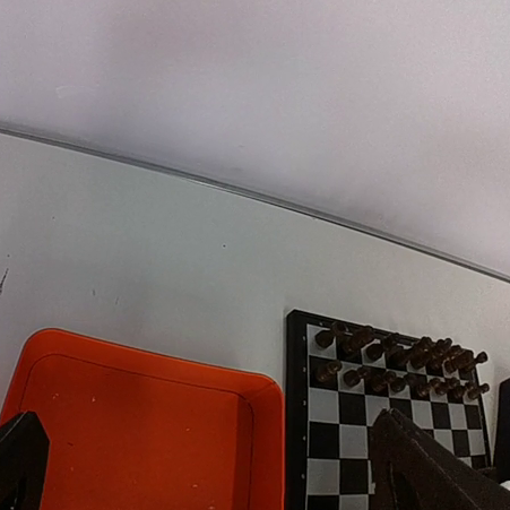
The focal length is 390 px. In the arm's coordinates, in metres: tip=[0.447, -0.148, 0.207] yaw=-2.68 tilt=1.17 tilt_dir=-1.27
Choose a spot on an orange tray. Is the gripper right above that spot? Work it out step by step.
Orange tray: at (158, 435)
Going straight down, the gripper lands at: (112, 482)
Error right in the picture: about 0.033 m
Error up in the picture: about 0.039 m
Picture right, in the arm's axes = (cos(yaw), sin(yaw)) = (cos(-2.68), sin(-2.68)) = (-0.895, -0.445)
Picture up, in the arm's axes = (-sin(yaw), cos(yaw)) = (0.445, -0.895)
Move = error right * picture right + error up * picture up = 0.033 * (-0.895, -0.445) + 0.039 * (0.445, -0.895) = (-0.012, -0.050) m
New position = tip + move = (0.447, -0.148) + (-0.012, -0.050) = (0.435, -0.198) m
Length of the move = sqrt((-0.012)^2 + (-0.050)^2) = 0.051 m
Lined up (within 0.02 m)? 0.051 >= 0.02, so no
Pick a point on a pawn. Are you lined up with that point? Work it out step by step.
Pawn: at (327, 372)
Going straight down, the gripper lands at: (112, 482)
Error right in the picture: about 0.172 m
Error up in the picture: about 0.095 m
Picture right, in the arm's axes = (cos(yaw), sin(yaw)) = (cos(-2.68), sin(-2.68)) = (-0.895, -0.445)
Picture up, in the arm's axes = (-sin(yaw), cos(yaw)) = (0.445, -0.895)
Move = error right * picture right + error up * picture up = 0.172 * (-0.895, -0.445) + 0.095 * (0.445, -0.895) = (-0.112, -0.162) m
New position = tip + move = (0.447, -0.148) + (-0.112, -0.162) = (0.335, -0.310) m
Length of the move = sqrt((-0.112)^2 + (-0.162)^2) = 0.197 m
Lined up (within 0.02 m)? 0.197 >= 0.02, so no
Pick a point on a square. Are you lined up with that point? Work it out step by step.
Square: at (322, 434)
Going straight down, the gripper lands at: (112, 482)
Error right in the picture: about 0.171 m
Error up in the picture: about 0.042 m
Picture right, in the arm's axes = (cos(yaw), sin(yaw)) = (cos(-2.68), sin(-2.68)) = (-0.895, -0.445)
Picture up, in the arm's axes = (-sin(yaw), cos(yaw)) = (0.445, -0.895)
Move = error right * picture right + error up * picture up = 0.171 * (-0.895, -0.445) + 0.042 * (0.445, -0.895) = (-0.134, -0.114) m
New position = tip + move = (0.447, -0.148) + (-0.134, -0.114) = (0.313, -0.262) m
Length of the move = sqrt((-0.134)^2 + (-0.114)^2) = 0.176 m
Lined up (within 0.02 m)? 0.176 >= 0.02, so no
